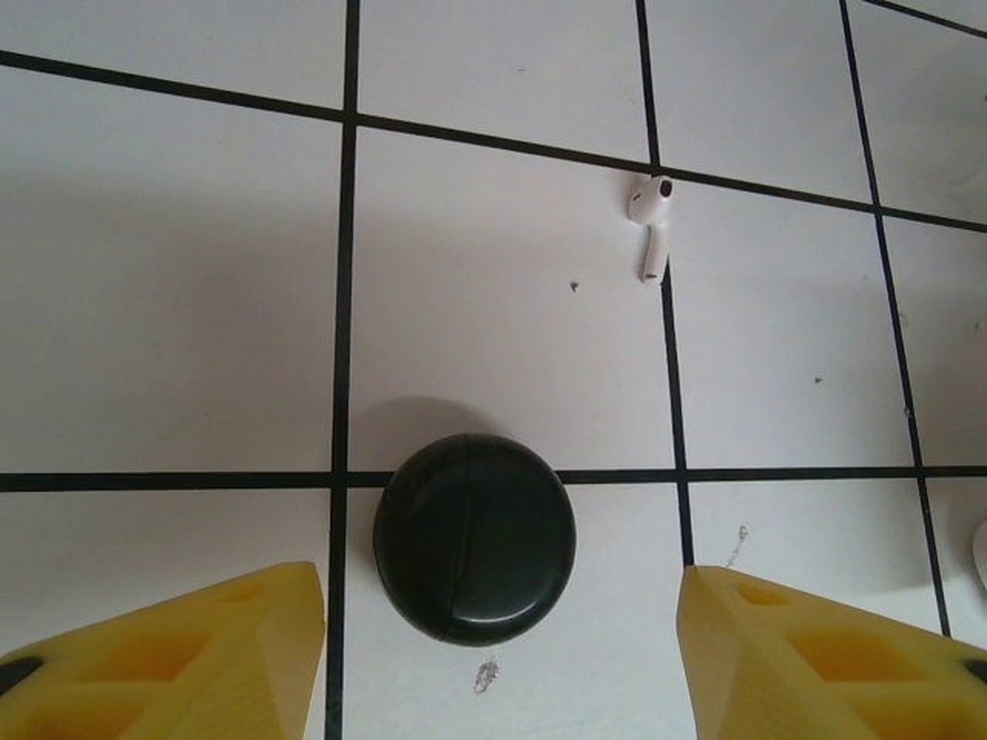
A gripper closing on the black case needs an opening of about 4.9 centimetres.
